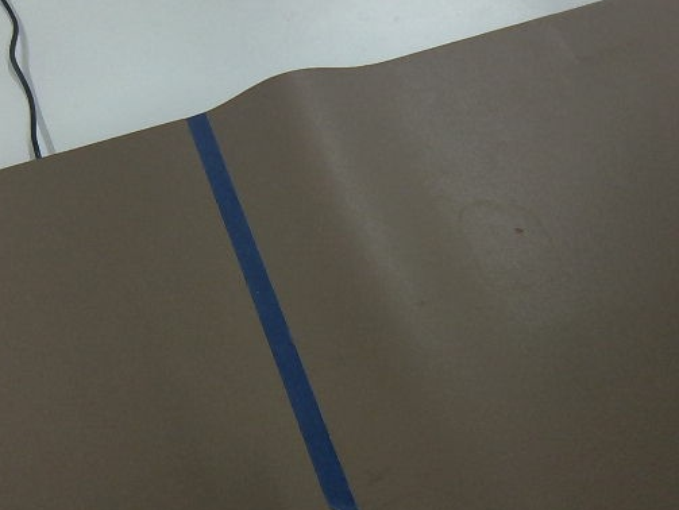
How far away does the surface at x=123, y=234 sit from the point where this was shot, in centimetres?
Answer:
28.5 centimetres
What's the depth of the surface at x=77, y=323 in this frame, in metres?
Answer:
0.265 metres
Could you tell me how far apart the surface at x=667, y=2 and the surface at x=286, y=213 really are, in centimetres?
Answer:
25.6 centimetres
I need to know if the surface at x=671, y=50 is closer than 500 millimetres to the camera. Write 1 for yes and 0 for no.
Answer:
1
